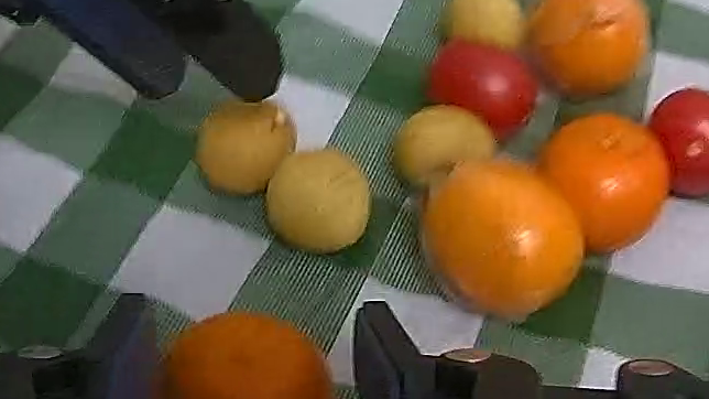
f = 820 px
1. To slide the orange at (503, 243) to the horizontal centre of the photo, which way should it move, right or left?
Left
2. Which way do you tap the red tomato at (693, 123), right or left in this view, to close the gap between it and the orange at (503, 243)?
Left
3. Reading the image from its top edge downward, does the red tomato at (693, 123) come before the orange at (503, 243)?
Yes
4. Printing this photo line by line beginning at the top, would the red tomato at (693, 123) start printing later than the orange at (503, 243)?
No
